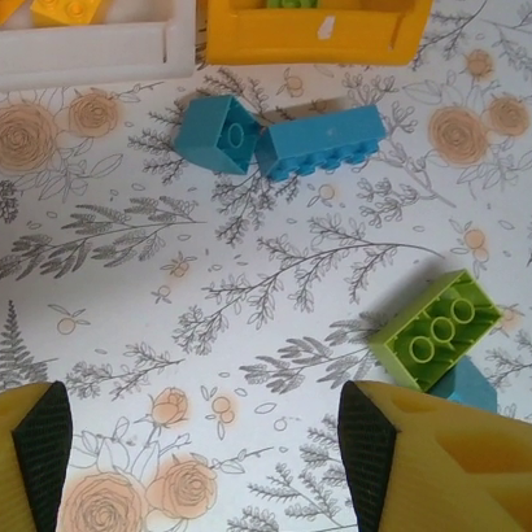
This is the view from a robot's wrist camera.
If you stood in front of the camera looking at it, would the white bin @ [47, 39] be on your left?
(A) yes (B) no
(B)
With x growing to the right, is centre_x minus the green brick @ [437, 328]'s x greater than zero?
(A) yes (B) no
(B)
